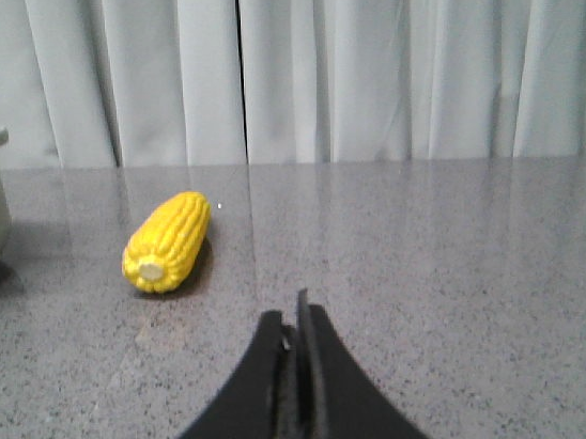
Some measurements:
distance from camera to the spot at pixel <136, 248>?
14.9 inches
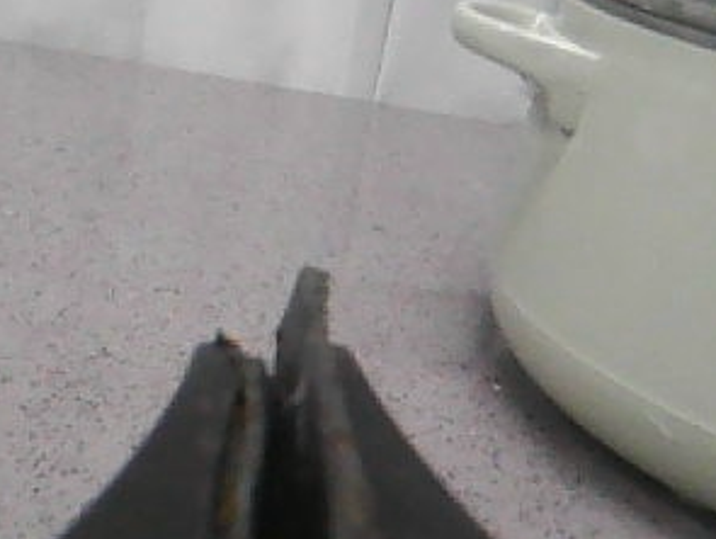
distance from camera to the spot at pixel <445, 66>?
30.8 inches
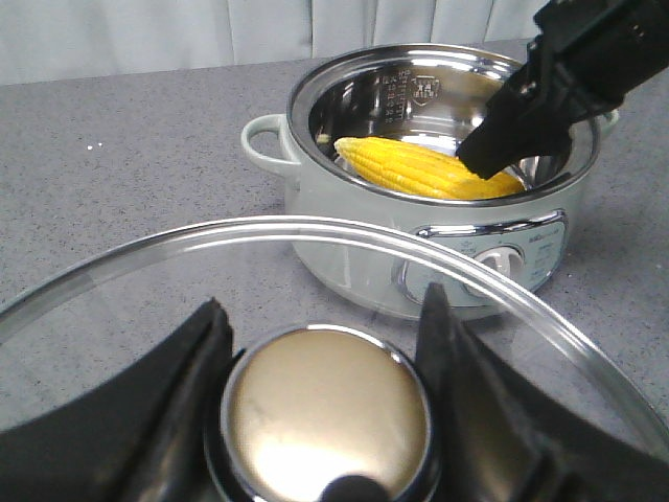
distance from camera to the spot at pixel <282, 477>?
3.3 inches
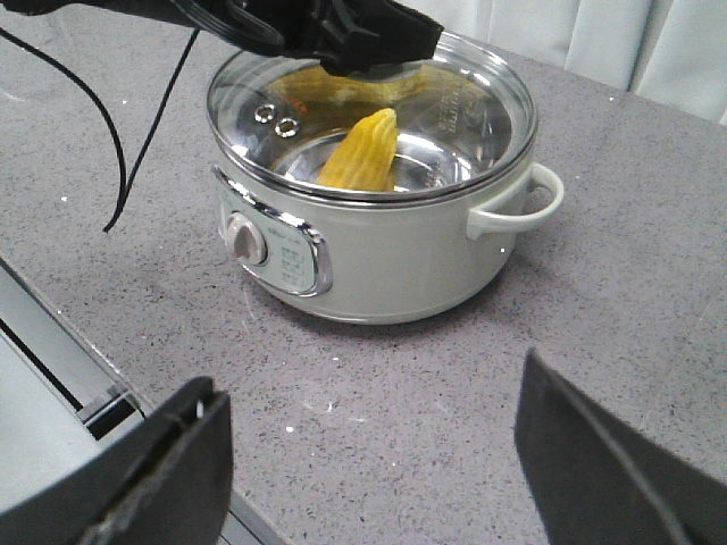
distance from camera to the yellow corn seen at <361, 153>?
17.4 inches
